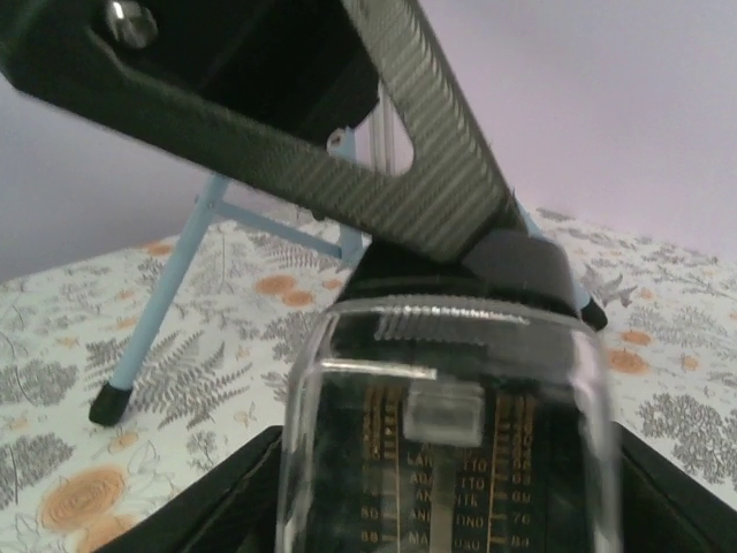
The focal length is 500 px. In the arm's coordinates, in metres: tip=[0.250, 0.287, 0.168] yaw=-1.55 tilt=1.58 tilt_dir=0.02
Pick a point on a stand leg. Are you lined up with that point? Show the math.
Stand leg: pixel (107, 408)
Where the gripper would land if lowered straight down: (447, 456)
Error right in the picture: about -0.217 m
Error up in the picture: about 0.171 m
Picture right, in the arm's axes = (cos(yaw), sin(yaw)) = (cos(-1.55), sin(-1.55)) = (0.021, -1.000)
Picture up, in the arm's axes = (-sin(yaw), cos(yaw)) = (1.000, 0.021)
Move = error right * picture right + error up * picture up = -0.217 * (0.021, -1.000) + 0.171 * (1.000, 0.021) = (0.166, 0.221) m
Goal = tip + move = (0.250, 0.287) + (0.166, 0.221) = (0.416, 0.508) m
Distance to move = sqrt(0.166^2 + 0.221^2) = 0.276 m
Lined up (within 0.02 m)? 0.276 >= 0.02, so no
